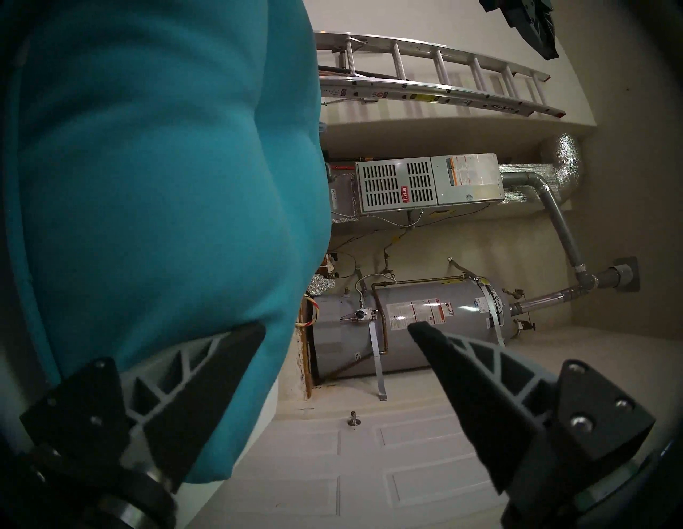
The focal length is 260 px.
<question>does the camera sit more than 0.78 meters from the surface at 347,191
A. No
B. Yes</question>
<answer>B</answer>
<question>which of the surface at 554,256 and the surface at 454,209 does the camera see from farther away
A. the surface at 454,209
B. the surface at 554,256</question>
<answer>B</answer>
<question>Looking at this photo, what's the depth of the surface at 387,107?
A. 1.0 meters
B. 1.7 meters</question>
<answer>B</answer>
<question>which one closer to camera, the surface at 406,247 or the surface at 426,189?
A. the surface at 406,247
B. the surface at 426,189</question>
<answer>B</answer>
